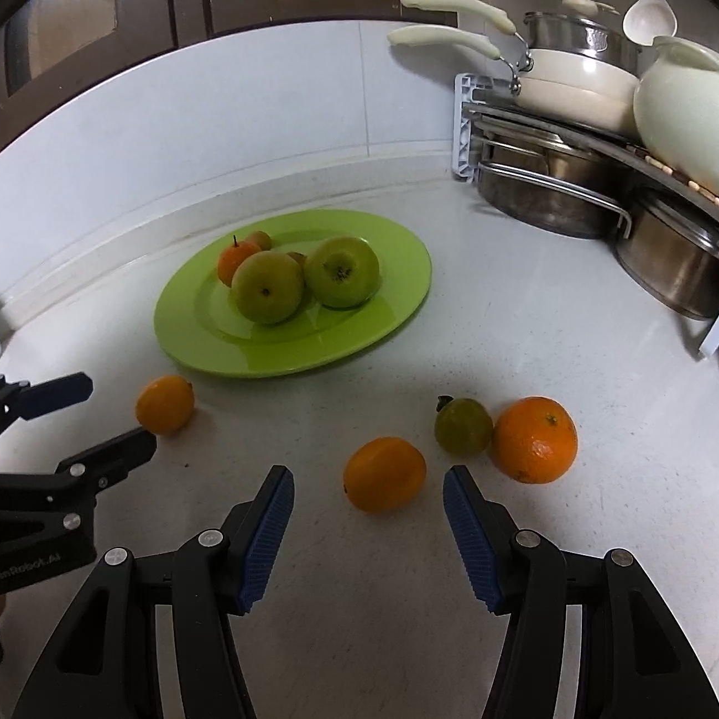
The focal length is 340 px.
If crop_x is updated from the small green fruit at (x=463, y=425)'s center x to the small greenish fruit at (x=343, y=265)'s center x, does the crop move toward the left or right?
left
If a robot misplaced the small green fruit at (x=463, y=425) onto the small greenish fruit at (x=343, y=265)'s location, which direction in the image fixes it, left or right?
right
